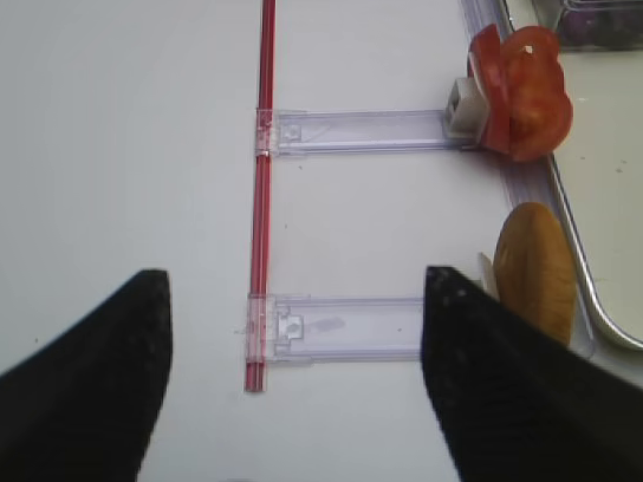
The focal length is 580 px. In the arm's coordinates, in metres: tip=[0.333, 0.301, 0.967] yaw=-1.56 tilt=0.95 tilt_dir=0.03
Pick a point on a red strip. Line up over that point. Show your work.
Red strip: at (261, 207)
Spot straight below the gripper: (302, 456)
Error right in the image ~ -0.024 m
Error up in the image ~ 0.148 m
Image right, in the arm's axes = (cos(yaw), sin(yaw)) = (cos(-1.56), sin(-1.56)) = (0.011, -1.000)
Image up, in the arm's axes = (-sin(yaw), cos(yaw)) = (1.000, 0.011)
Move = error right * image right + error up * image up = -0.024 * (0.011, -1.000) + 0.148 * (1.000, 0.011) = (0.148, 0.026) m
New position = tip + move = (0.333, 0.301) + (0.148, 0.026) = (0.481, 0.327) m
Length of the move = sqrt(0.148**2 + 0.026**2) = 0.150 m
Already lined up (within 0.02 m)? 0.150 >= 0.02, so no
